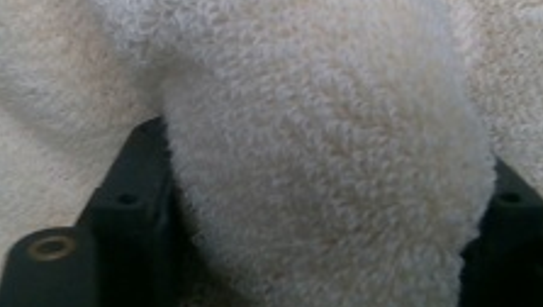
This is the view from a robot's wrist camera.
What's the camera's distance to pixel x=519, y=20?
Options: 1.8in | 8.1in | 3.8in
3.8in
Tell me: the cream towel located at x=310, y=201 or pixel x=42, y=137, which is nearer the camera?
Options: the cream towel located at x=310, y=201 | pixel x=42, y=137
the cream towel located at x=310, y=201
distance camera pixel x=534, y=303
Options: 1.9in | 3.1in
3.1in
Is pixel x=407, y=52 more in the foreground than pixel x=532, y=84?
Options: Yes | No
Yes
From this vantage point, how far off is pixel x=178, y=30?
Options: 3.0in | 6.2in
3.0in
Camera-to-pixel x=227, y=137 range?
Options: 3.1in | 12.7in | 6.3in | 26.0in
3.1in
